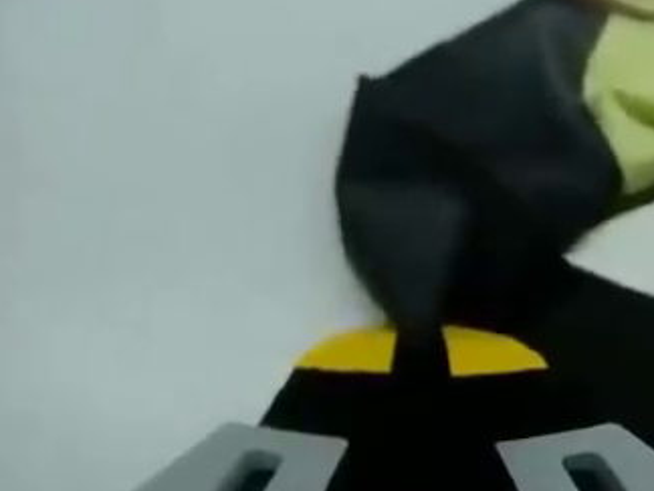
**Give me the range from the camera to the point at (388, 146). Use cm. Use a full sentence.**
As far as I can tell, the point at (388, 146) is 15 centimeters from the camera.

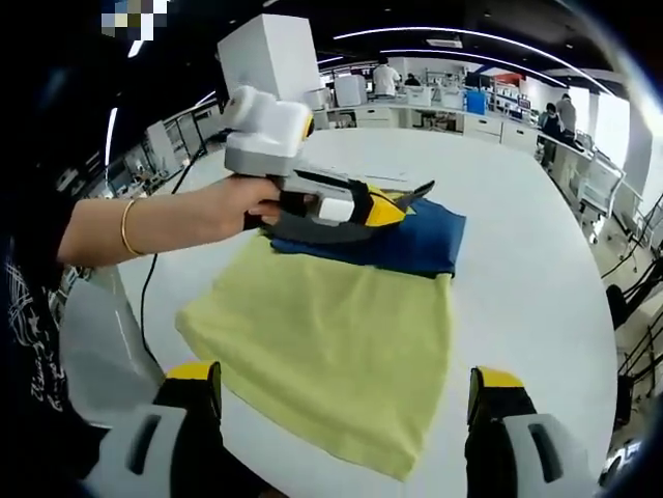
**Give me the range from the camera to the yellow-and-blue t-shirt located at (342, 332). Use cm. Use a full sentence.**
As far as I can tell, the yellow-and-blue t-shirt located at (342, 332) is 23 centimeters from the camera.

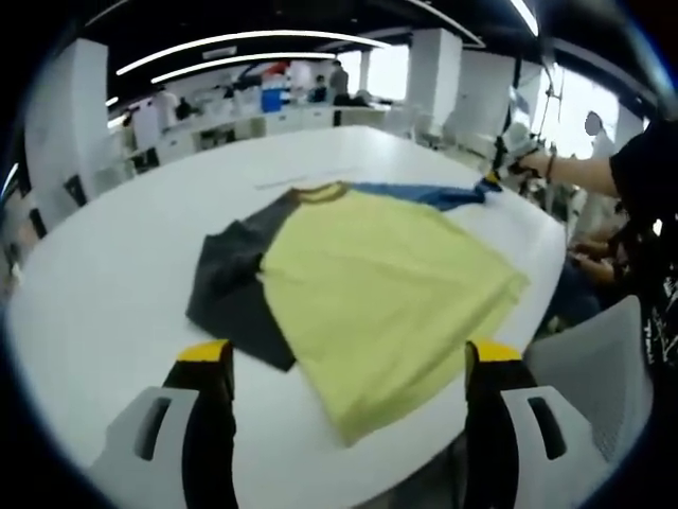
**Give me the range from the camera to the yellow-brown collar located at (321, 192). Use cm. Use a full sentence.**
As far as I can tell, the yellow-brown collar located at (321, 192) is 46 centimeters from the camera.

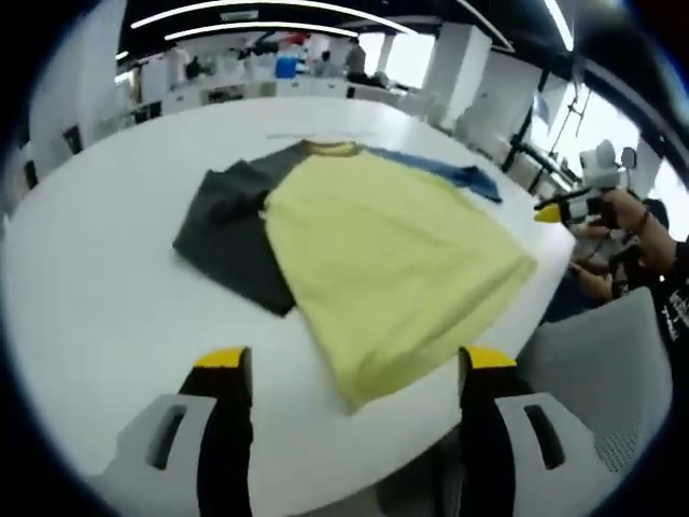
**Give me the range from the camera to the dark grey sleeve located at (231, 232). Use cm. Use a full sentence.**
As far as I can tell, the dark grey sleeve located at (231, 232) is 22 centimeters from the camera.

